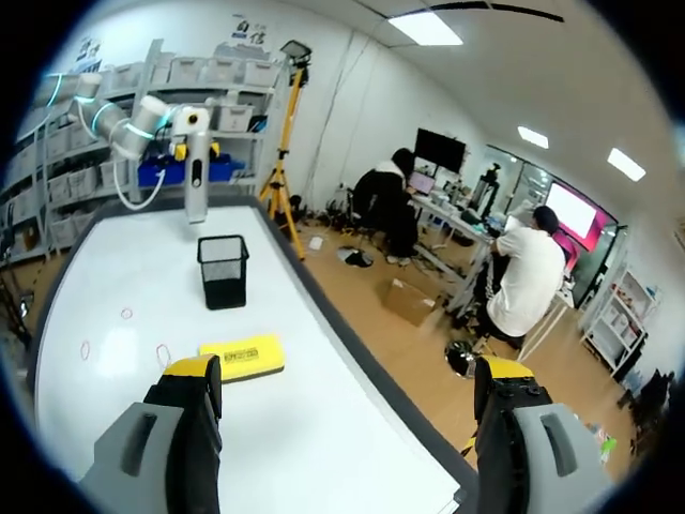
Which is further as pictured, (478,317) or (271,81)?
(271,81)

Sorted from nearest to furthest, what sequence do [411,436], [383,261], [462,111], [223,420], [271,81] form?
[223,420]
[411,436]
[271,81]
[383,261]
[462,111]

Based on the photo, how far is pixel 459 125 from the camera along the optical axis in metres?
3.596

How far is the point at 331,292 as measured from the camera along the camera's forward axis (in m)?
1.687

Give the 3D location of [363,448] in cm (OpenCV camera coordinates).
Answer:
(1.8, 22.2, 20.2)

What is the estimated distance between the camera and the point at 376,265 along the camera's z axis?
2.213 metres

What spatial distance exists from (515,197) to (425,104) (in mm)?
3260

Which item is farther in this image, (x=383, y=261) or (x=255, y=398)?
(x=383, y=261)

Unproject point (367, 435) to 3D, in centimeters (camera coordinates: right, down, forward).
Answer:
(2.4, 21.4, 21.8)

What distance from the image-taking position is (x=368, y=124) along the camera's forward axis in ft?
8.880

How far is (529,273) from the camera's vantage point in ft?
2.975

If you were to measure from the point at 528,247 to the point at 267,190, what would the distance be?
2.116 m

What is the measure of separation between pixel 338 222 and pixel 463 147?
1.720 m

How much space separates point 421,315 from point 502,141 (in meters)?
5.500

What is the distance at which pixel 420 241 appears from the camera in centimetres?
304.5

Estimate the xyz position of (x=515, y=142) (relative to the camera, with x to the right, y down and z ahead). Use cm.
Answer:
(399.6, -284.1, 371.9)

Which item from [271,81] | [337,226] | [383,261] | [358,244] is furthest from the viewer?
[337,226]

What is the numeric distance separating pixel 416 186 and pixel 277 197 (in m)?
1.339

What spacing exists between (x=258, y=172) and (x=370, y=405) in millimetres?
2103

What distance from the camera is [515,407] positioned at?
0.146ft

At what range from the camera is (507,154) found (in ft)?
13.421

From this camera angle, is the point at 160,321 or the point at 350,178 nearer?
the point at 160,321

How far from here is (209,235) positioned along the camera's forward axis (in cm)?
49.2
